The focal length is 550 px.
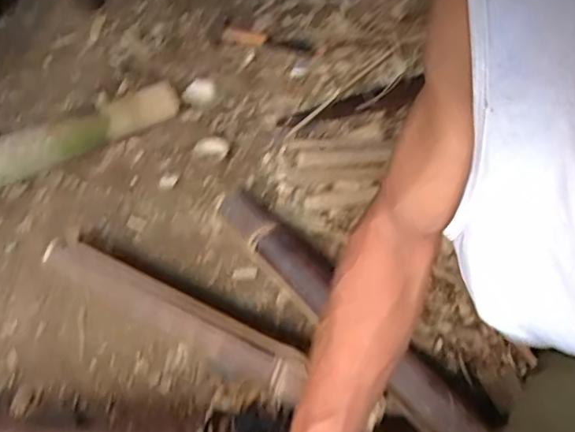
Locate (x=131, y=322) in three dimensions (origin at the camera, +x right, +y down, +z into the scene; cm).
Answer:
(-19.6, 13.3, 69.2)

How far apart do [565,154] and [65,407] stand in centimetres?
59.4

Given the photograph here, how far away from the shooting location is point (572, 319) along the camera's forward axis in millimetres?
334

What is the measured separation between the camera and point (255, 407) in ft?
2.083

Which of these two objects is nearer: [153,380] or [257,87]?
[153,380]

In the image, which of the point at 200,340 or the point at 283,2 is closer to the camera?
the point at 200,340

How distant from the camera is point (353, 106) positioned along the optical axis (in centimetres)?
97.0

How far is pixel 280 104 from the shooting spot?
1015mm

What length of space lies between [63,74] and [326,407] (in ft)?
3.170

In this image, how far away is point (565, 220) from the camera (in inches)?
11.44

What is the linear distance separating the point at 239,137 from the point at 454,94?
66.5 centimetres

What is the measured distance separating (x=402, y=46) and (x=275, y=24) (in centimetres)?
30.6

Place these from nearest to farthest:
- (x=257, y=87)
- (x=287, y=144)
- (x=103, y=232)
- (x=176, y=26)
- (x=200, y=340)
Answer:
(x=200, y=340), (x=103, y=232), (x=287, y=144), (x=257, y=87), (x=176, y=26)

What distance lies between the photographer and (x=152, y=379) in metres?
0.657

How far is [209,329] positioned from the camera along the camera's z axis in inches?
24.94

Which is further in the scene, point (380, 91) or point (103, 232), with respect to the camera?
point (380, 91)

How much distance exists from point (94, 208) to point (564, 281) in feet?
2.336

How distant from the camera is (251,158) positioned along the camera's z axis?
3.012 feet

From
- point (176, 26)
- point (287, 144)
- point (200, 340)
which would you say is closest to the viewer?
point (200, 340)

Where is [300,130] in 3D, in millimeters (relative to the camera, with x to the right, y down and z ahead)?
(22, -145, 934)

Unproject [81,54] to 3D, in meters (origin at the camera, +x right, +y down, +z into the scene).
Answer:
(-0.432, -0.338, 1.154)

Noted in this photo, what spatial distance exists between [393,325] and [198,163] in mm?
545

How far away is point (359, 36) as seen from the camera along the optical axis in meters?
1.107
